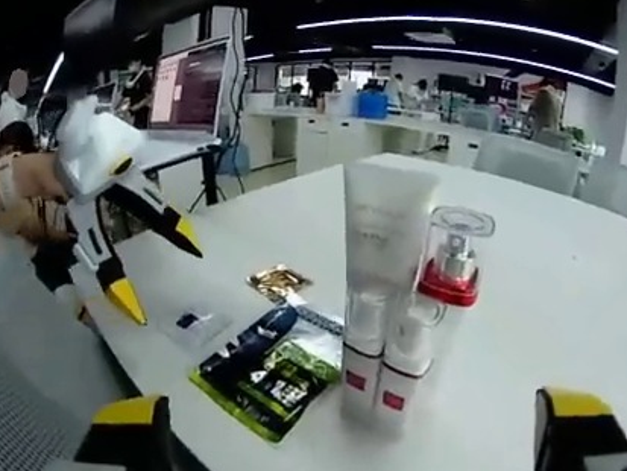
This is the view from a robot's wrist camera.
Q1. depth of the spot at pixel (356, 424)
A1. The spot at pixel (356, 424) appears at a camera distance of 0.218 m.

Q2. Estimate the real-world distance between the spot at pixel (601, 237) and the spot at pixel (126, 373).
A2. Going straight from the spot at pixel (601, 237) to the spot at pixel (126, 373) covers 0.931 m.

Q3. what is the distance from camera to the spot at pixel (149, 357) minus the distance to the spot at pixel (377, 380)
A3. Taking the spot at pixel (377, 380) as the reference, the spot at pixel (149, 357) is farther away by 0.094 m.

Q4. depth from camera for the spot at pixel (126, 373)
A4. The spot at pixel (126, 373) sits 0.261 m from the camera.

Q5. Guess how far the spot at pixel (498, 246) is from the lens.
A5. The distance from the camera to the spot at pixel (498, 246) is 0.491 m.

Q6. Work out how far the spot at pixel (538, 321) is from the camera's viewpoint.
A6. Along the camera's viewing axis, the spot at pixel (538, 321) is 0.310 m out.

